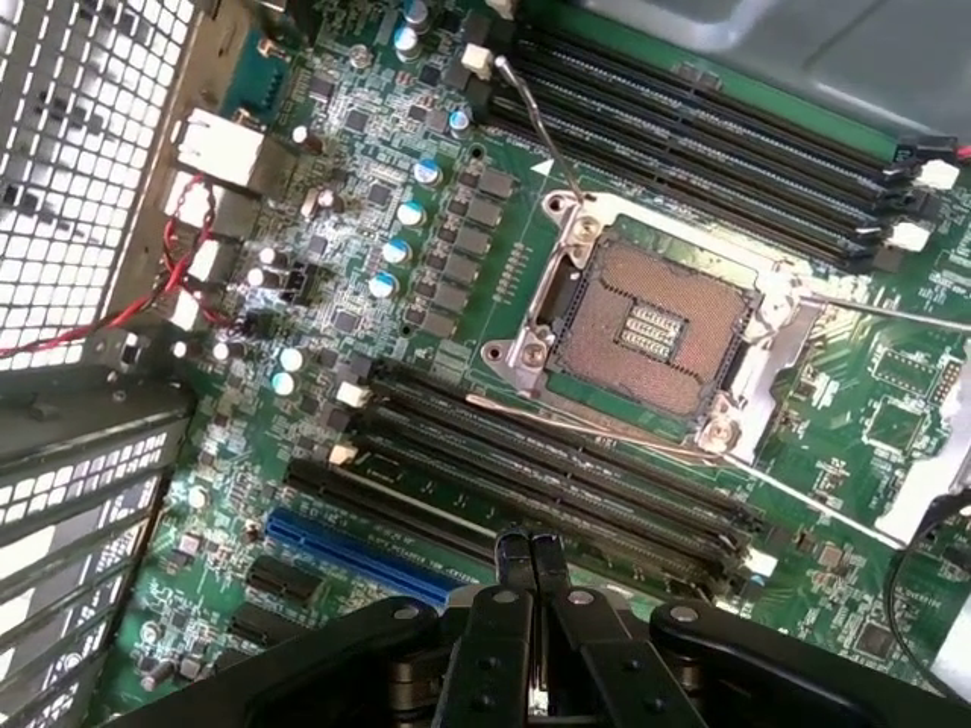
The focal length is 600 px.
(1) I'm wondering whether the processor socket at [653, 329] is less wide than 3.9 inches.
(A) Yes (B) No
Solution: A
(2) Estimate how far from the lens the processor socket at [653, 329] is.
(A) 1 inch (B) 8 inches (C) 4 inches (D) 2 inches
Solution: B
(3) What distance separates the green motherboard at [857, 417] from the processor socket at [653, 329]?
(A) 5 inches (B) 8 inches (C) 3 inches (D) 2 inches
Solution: C
